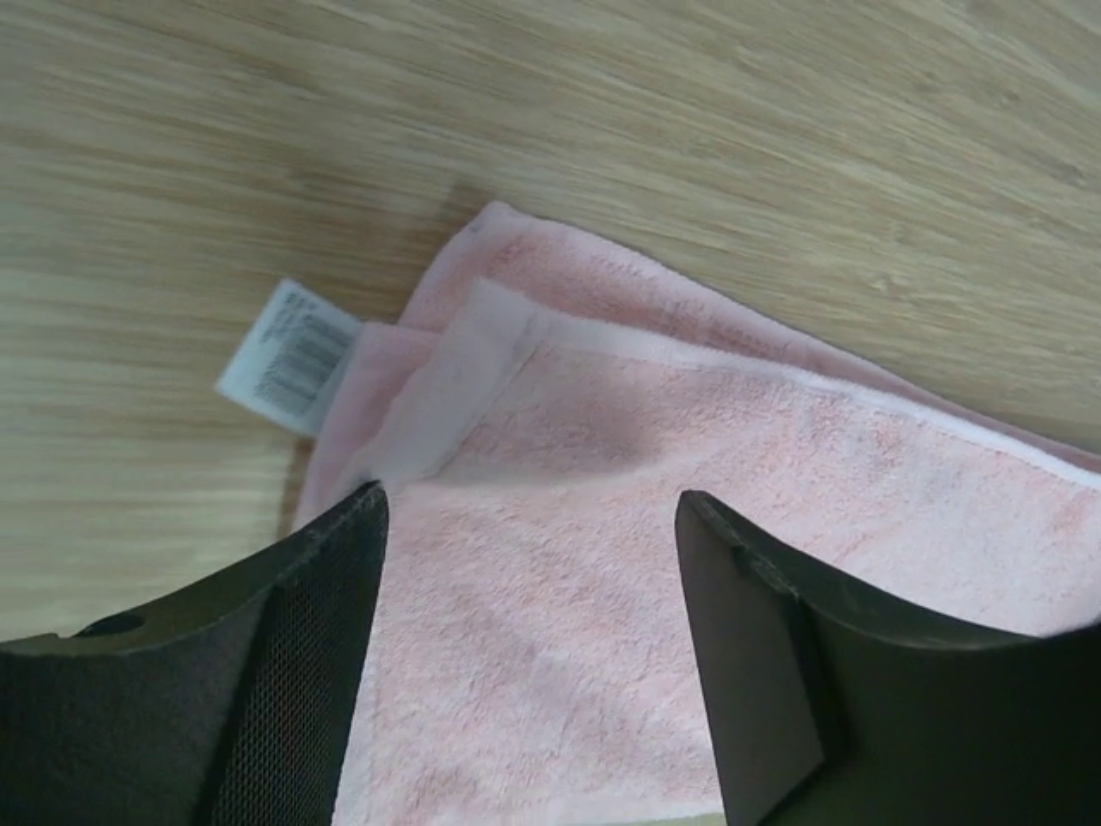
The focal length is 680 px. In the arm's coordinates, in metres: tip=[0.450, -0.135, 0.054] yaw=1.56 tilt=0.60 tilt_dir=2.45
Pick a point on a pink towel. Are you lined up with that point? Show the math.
Pink towel: pixel (534, 434)
Going straight down, the gripper lands at: (493, 445)
Offset right in the image ≈ 0.011 m
Offset up in the image ≈ 0.001 m
Image right, in the arm's axes = (cos(yaw), sin(yaw)) = (cos(1.56), sin(1.56)) = (0.011, 1.000)
Image up, in the arm's axes = (-sin(yaw), cos(yaw)) = (-1.000, 0.011)
Move = offset right × image right + offset up × image up = 0.011 × (0.011, 1.000) + 0.001 × (-1.000, 0.011) = (-0.001, 0.011) m
Goal = tip + move = (0.450, -0.135) + (-0.001, 0.011) = (0.449, -0.124) m
Length of the move = √((-0.001)² + 0.011²) = 0.011 m
Lined up (within 0.02 m)? 0.011 < 0.02, so yes
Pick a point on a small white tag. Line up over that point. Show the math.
Small white tag: pixel (284, 374)
Going straight down, the gripper lands at: (493, 445)
Offset right in the image ≈ -0.046 m
Offset up in the image ≈ 0.024 m
Image right, in the arm's axes = (cos(yaw), sin(yaw)) = (cos(1.56), sin(1.56)) = (0.011, 1.000)
Image up, in the arm's axes = (-sin(yaw), cos(yaw)) = (-1.000, 0.011)
Move = offset right × image right + offset up × image up = -0.046 × (0.011, 1.000) + 0.024 × (-1.000, 0.011) = (-0.025, -0.046) m
Goal = tip + move = (0.450, -0.135) + (-0.025, -0.046) = (0.425, -0.181) m
Length of the move = √((-0.025)² + (-0.046)²) = 0.052 m
Lined up before moving (within 0.02 m)? 0.052 ≥ 0.02, so no
